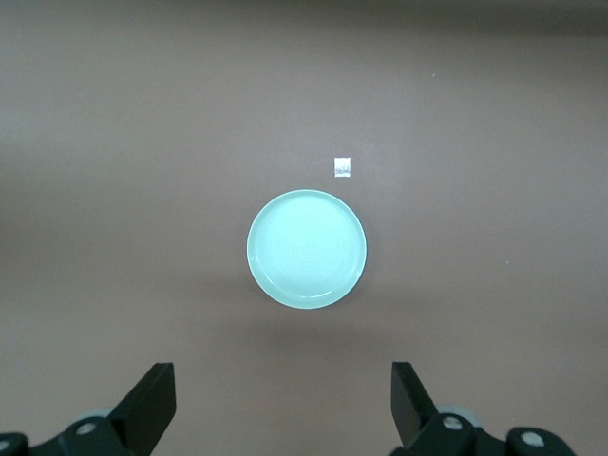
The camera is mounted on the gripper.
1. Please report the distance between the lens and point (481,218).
~56 centimeters
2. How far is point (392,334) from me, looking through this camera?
~58 centimeters
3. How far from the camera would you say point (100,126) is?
~59 centimeters
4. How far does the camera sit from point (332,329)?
~59 centimeters
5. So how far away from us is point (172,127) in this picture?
~58 centimeters
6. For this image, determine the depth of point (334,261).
~57 centimeters
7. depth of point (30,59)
~58 centimeters
